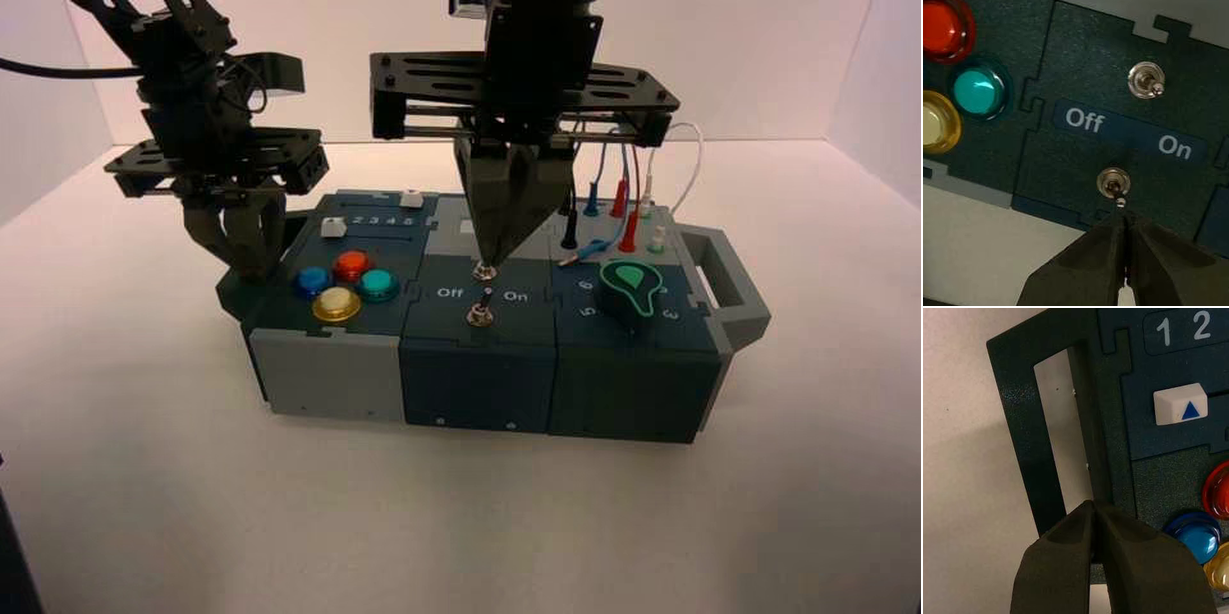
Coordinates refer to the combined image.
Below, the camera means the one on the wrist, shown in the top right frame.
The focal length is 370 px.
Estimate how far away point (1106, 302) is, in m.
0.073
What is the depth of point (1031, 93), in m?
0.179
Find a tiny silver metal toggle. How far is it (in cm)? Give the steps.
Position in the image: (1115, 184)
Endpoints: (1097, 180), (1128, 190)
Apparent span = √((1128 − 1097)² + (190 − 180)²) = 33 px
Real span ≈ 1.7 cm
Distance from the camera = focal length × real span ÷ apparent span = 370 × 1.7 ÷ 33 = 19.1 cm
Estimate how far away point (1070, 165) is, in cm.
18.9
